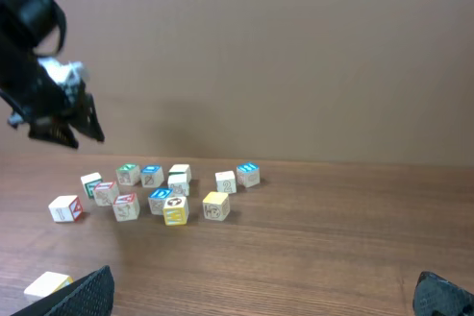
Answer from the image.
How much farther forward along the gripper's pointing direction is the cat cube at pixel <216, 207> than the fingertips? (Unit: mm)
314 millimetres more.
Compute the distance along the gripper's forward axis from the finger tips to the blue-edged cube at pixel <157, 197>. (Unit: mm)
338 millimetres from the fingertips.
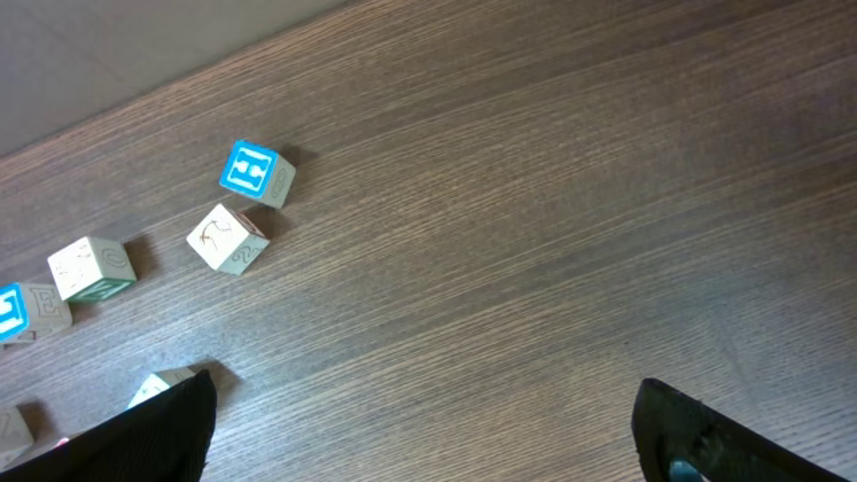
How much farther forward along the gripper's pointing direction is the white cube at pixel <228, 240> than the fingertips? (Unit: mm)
163 millimetres more.
